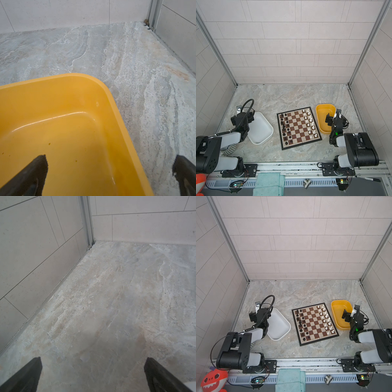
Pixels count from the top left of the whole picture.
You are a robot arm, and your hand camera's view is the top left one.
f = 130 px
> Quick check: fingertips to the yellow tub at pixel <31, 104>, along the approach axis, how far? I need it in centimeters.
8.7 centimeters
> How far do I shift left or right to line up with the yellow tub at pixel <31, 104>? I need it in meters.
0.102 meters to the left
